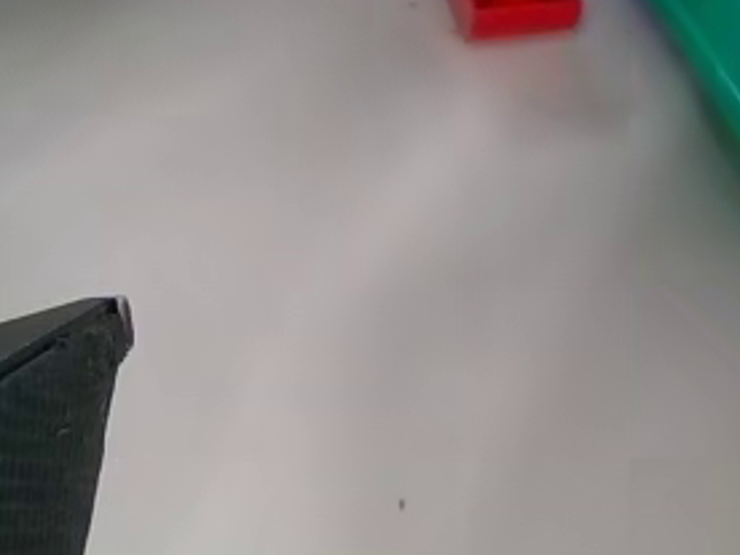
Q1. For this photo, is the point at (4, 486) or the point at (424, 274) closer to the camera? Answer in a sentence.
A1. The point at (4, 486) is the nearer one.

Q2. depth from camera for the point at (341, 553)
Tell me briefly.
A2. Roughly 0.209m from the viewpoint.

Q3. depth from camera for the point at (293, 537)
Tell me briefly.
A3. Somewhere near 0.212m.

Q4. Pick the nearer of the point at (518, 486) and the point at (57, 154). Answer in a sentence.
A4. The point at (518, 486) is the nearer one.

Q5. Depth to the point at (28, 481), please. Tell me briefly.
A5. 0.079m, roughly.

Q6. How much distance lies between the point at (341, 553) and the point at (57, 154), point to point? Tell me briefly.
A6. About 0.137m, straight-line.

